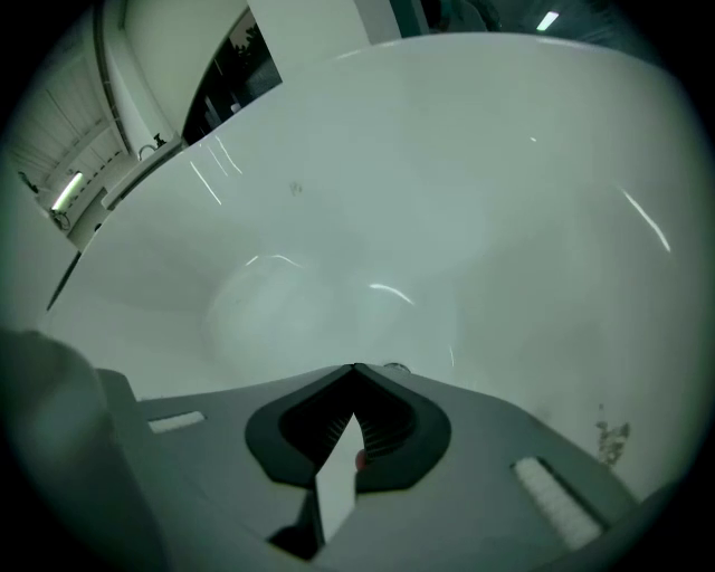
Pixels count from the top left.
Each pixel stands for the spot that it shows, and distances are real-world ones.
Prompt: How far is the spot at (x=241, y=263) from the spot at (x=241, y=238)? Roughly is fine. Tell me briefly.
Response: approx 4 inches

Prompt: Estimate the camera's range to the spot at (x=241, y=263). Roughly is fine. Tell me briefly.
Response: About 21 inches.

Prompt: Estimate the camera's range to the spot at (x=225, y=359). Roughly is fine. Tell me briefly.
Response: About 17 inches.

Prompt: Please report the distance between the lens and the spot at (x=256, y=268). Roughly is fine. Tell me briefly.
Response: The spot at (x=256, y=268) sits about 21 inches away.

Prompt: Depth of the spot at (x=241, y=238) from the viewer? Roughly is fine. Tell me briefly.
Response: 19 inches.

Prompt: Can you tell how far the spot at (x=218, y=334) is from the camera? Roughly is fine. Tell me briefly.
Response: Somewhere near 18 inches.

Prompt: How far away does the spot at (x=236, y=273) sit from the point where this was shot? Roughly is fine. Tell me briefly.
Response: The camera is 21 inches from the spot at (x=236, y=273).

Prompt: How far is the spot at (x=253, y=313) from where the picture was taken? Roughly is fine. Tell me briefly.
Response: About 19 inches from the camera.

